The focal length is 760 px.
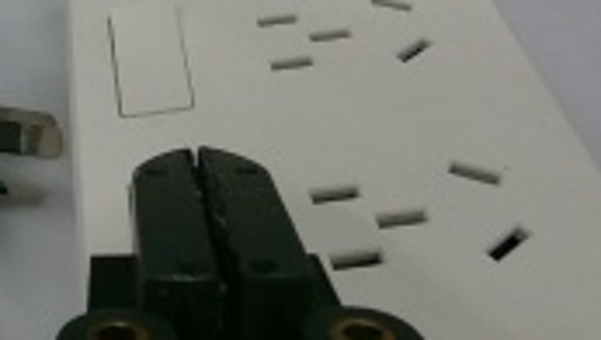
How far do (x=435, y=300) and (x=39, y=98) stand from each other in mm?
102

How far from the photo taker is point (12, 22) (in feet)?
0.61

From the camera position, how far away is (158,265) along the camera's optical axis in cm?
7.7

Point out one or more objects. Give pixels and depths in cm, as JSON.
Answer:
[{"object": "white power strip", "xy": [366, 150], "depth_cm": 13.4}]

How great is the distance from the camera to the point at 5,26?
184 mm

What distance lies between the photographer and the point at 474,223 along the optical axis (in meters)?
0.13

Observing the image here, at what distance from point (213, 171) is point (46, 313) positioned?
6.0cm

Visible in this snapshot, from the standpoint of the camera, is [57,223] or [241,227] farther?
[57,223]

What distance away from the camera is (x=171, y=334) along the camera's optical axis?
0.227 ft

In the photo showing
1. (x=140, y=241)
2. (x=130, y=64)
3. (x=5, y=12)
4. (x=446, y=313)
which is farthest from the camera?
(x=5, y=12)

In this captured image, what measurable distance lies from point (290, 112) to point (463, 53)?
3.6cm

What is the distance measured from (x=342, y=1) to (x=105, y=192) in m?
0.07

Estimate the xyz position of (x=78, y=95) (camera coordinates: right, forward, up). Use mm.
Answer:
(-42, 137, 14)

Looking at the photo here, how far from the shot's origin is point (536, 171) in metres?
0.13

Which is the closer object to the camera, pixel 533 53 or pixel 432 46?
pixel 432 46

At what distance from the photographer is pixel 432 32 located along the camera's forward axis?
15.4 cm

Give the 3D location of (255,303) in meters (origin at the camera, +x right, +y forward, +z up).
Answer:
(-0.005, 0.075, -0.013)

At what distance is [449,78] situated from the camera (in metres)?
0.15
